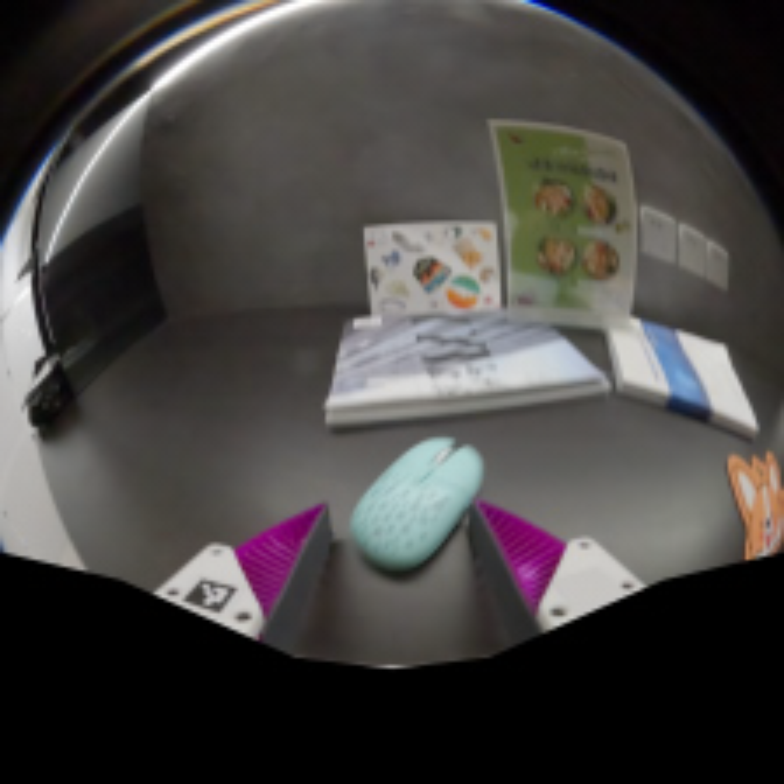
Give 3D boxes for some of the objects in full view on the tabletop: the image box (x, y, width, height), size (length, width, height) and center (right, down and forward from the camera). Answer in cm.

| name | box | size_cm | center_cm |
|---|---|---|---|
| mint green computer mouse | [350, 438, 133, 132] | [9.4, 4.7, 5.1] | [2.0, 7.2, 18.0] |

